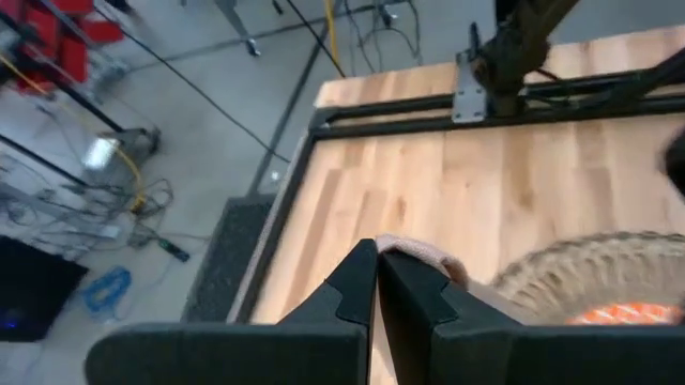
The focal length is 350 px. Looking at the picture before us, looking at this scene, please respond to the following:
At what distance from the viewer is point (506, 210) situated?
0.494 m

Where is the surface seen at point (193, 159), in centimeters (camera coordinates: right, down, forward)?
(-106.1, -25.1, 241.3)

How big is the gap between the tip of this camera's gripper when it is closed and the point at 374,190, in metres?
0.497

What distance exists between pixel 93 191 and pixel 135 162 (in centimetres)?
35.2

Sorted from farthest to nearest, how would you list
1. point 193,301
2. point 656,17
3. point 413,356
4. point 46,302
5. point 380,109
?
point 46,302
point 656,17
point 193,301
point 380,109
point 413,356

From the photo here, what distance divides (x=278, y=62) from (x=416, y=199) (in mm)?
2501

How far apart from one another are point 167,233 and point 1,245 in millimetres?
784

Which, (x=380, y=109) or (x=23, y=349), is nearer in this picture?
(x=380, y=109)

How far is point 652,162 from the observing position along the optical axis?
17.78 inches

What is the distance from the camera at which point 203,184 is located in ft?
7.270

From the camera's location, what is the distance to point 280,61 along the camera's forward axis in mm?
2732

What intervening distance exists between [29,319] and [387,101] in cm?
236.9

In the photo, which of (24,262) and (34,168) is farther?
(34,168)

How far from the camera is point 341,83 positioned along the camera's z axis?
2.664 ft

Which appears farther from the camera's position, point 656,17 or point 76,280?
point 76,280

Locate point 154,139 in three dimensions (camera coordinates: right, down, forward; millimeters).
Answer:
(-1489, -440, 2691)

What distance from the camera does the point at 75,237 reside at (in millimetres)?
2252

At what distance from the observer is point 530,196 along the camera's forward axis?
49.1cm

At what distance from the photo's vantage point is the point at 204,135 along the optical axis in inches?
99.98

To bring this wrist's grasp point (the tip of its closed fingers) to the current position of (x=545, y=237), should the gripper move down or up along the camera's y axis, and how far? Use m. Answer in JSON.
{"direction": "down", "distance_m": 0.036}

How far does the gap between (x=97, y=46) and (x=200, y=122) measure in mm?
1972

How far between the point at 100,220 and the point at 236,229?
196.9 cm

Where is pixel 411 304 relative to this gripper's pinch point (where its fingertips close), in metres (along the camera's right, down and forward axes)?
(0.003, 0.003, -0.040)

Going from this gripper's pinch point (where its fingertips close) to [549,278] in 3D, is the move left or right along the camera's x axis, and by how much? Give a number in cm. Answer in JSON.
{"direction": "right", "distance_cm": 24.0}

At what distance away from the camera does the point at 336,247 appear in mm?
571

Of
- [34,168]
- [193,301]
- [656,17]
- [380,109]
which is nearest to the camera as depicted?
[380,109]

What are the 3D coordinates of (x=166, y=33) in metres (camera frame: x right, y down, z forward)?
(-2.033, -1.847, 3.906)
